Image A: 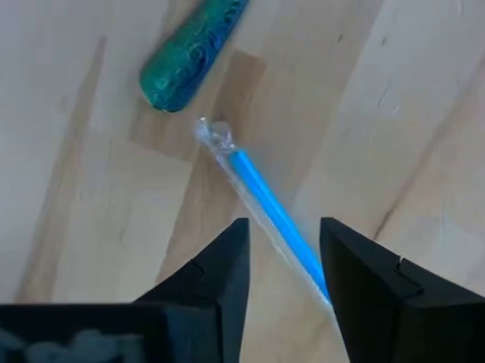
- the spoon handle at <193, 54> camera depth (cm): 11.9
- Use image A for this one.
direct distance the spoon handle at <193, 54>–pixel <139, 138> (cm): 3.9
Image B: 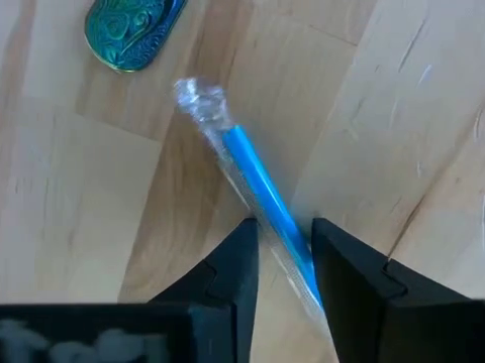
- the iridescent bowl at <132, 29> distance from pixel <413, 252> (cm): 10.8
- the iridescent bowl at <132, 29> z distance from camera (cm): 8.8
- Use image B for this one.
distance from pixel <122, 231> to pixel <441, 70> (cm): 10.8
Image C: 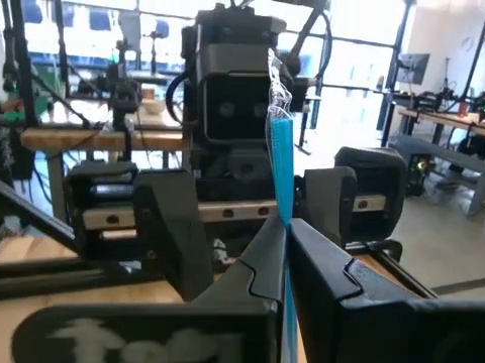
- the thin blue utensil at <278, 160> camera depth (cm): 9.6
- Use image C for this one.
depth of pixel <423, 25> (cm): 420.6
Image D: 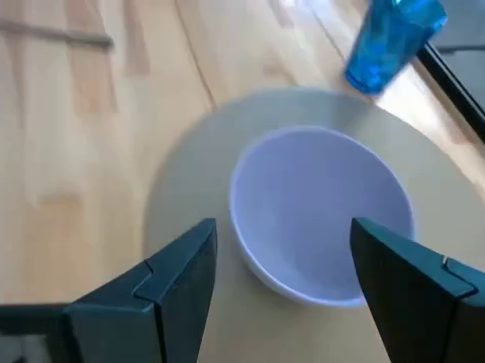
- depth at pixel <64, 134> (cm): 33.3
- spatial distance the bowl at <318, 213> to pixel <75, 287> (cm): 21.7
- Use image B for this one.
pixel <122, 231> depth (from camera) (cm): 11.0
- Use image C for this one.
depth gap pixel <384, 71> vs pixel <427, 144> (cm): 136.4
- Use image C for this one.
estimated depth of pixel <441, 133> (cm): 340.9
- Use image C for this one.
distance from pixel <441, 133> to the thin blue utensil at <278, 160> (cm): 396.8
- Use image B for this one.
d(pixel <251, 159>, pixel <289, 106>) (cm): 1.9
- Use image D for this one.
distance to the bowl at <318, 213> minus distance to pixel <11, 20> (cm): -8.5
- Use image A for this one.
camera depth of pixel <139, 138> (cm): 13.3
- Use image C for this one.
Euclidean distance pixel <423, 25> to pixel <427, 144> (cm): 201.5
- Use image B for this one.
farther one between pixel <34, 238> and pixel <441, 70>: pixel <34, 238>
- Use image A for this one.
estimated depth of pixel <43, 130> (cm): 13.4
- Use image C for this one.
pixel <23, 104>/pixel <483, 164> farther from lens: pixel <483, 164>
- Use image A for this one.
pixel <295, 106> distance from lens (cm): 12.5
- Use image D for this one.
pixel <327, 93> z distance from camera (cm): 42.6
